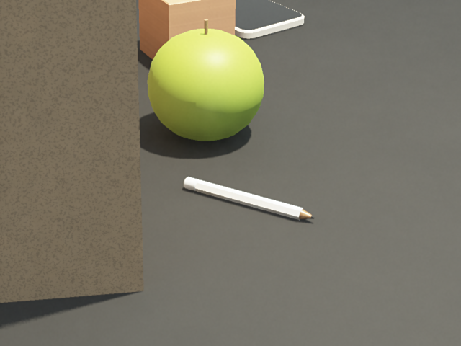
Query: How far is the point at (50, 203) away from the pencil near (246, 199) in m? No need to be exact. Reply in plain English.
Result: About 0.15 m.
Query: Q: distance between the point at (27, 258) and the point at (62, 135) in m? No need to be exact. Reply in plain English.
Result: Somewhere around 0.07 m.
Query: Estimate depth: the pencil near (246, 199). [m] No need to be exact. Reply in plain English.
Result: That's 0.66 m.
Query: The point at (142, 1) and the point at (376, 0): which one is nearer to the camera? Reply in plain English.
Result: The point at (142, 1) sits closer.
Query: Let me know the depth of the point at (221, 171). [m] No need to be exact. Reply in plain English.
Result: I'd estimate 0.70 m.
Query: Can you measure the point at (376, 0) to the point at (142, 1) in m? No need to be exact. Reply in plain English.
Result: About 0.26 m apart.
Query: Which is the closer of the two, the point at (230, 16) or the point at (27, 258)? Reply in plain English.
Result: The point at (27, 258), I think.
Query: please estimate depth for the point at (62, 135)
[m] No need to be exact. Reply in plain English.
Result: 0.53 m from the camera.
